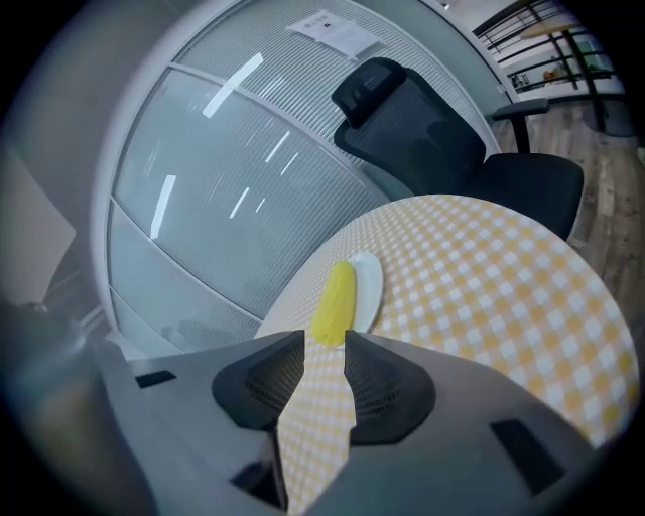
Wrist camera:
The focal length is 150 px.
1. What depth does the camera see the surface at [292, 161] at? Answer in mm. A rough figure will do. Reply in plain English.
I'd say 696 mm.
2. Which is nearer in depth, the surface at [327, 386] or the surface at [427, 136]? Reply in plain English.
The closer one is the surface at [327, 386].
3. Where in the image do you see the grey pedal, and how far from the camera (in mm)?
I can't spot any grey pedal.
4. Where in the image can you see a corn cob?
[333, 289]
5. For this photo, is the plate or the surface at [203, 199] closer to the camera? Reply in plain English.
The plate is closest.
